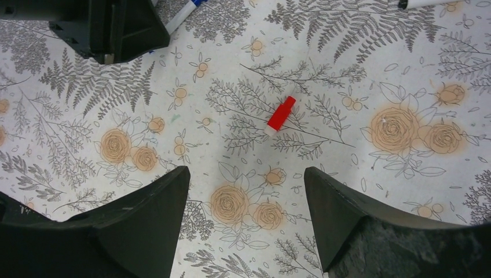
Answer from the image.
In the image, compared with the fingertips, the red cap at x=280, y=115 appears higher.
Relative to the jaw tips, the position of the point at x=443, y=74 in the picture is higher.
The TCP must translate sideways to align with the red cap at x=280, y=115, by 31 millimeters right.
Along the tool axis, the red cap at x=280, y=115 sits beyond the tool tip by 89 millimeters.
